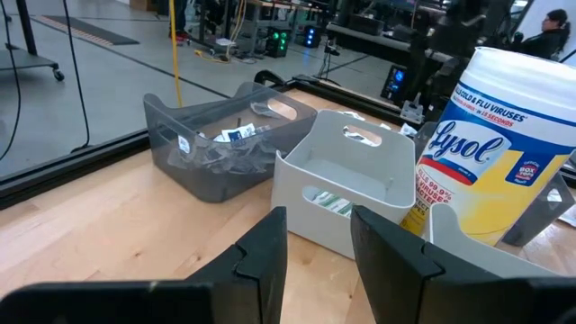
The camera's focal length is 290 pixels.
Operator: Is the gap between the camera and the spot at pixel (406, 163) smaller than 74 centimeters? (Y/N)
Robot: Y
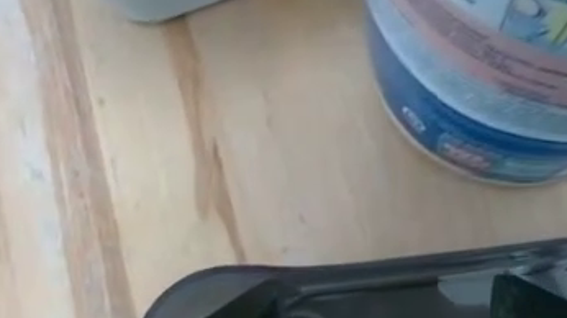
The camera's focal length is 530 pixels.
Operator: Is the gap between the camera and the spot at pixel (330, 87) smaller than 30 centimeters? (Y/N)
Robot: Y
